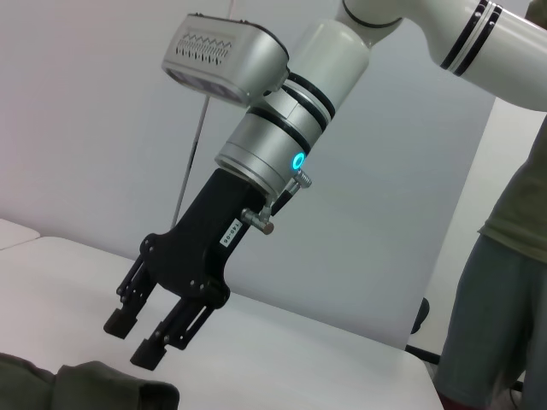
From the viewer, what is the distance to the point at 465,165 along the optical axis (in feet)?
2.47

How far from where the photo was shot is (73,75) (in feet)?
2.57

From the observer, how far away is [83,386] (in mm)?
371

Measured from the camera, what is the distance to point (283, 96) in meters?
0.36

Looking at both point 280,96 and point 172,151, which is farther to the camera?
point 172,151

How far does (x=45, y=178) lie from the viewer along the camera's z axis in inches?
31.89

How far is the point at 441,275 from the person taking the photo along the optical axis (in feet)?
7.83

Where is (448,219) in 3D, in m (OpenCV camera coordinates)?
(0.263, 0.016, 0.764)

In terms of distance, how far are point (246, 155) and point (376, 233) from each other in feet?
1.51

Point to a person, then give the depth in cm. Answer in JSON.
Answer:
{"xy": [504, 283], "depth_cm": 88.7}

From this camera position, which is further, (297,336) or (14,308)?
(297,336)

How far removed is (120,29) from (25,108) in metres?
0.19

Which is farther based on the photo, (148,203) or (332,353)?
(148,203)

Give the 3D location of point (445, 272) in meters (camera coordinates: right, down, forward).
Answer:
(0.809, 0.290, 2.381)

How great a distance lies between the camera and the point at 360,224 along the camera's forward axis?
2.534 feet

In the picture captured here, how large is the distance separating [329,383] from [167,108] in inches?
17.72

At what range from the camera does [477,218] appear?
231.6cm

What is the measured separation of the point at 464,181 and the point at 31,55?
2.182ft
